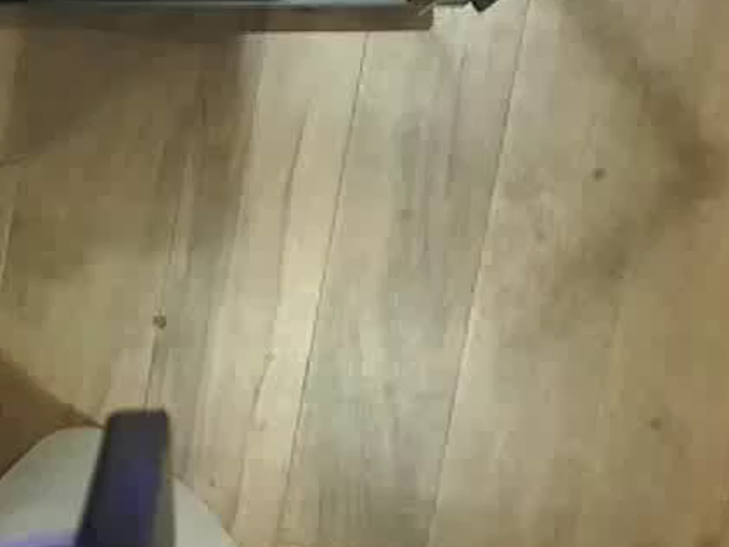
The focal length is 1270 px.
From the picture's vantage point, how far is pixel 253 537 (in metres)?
1.29

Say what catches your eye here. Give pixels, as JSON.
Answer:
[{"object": "bin", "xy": [18, 490]}]

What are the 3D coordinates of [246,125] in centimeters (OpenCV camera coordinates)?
(-11.8, -14.6, 126.0)

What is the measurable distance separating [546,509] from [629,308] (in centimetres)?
22.9

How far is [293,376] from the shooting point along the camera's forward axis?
128.7 centimetres

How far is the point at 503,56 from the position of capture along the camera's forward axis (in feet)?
4.29

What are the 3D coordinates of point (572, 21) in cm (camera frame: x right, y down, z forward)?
(20.9, -25.4, 132.0)

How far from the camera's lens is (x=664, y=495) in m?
1.37

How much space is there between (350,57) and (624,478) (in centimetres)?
52.8

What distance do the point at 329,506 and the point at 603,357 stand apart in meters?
0.33

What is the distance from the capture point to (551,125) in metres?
1.32

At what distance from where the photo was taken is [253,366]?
4.193 feet

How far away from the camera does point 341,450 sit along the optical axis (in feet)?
4.27

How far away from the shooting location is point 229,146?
49.52 inches

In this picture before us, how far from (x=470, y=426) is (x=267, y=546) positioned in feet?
0.80
